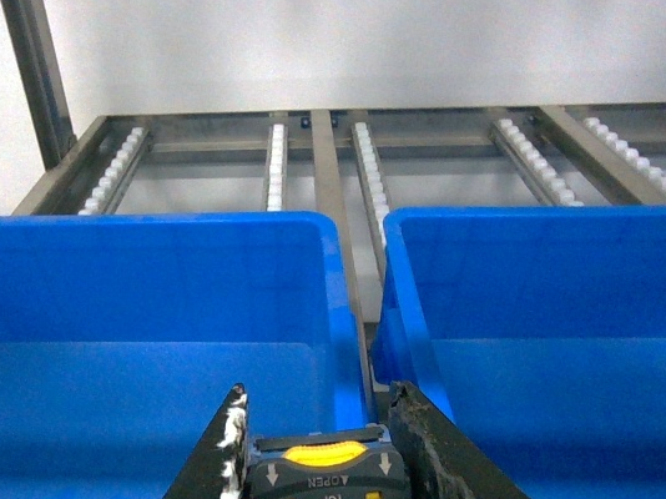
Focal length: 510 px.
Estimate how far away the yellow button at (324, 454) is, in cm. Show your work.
Real span: about 1.3 cm
Edge pixels: (286, 458), (363, 451)
Apparent span = sqrt((363 - 286)^2 + (458 - 451)^2) = 77 px
Depth = focal length * real span / apparent span = 510 * 1.3 / 77 = 8.6 cm
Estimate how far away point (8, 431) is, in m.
0.46
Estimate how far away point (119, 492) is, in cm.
41.7
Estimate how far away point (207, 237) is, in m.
0.45
